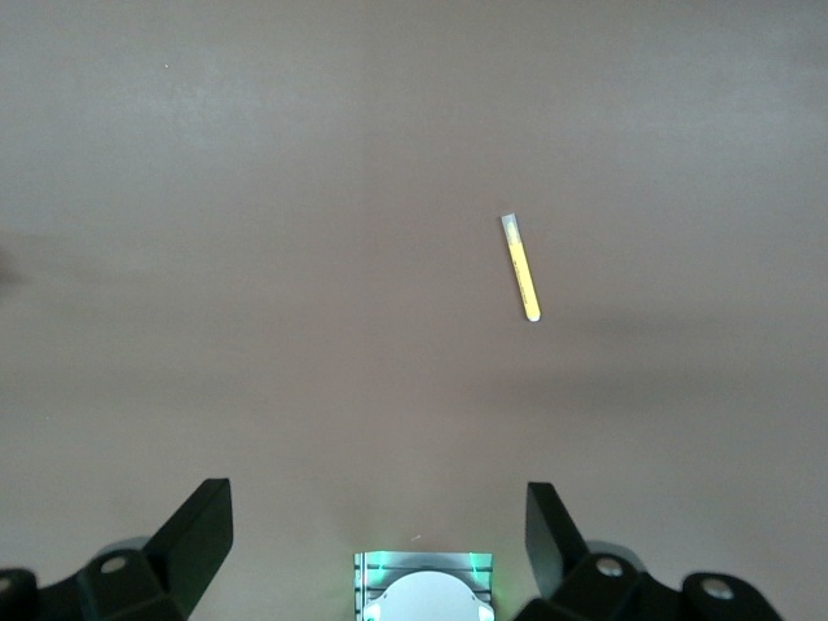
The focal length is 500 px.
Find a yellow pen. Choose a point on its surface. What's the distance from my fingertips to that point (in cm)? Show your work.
Where the fingertips would meet: pixel (384, 494), depth ≈ 16.4 cm
Yellow pen: pixel (510, 223), depth ≈ 58.6 cm
Ahead = object depth − fingertip depth = 58.6 − 16.4 = 42.2 cm
Right of the fingertips ≈ 12.0 cm
Down from the fingertips ≈ -16.4 cm
Straight-line distance = √(ahead² + right² + down²) = √(42.2² + 12.0² + (-16.4)²) = 46.8 cm
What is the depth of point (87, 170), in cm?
57.0
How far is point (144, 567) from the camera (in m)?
0.11
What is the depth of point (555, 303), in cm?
61.0
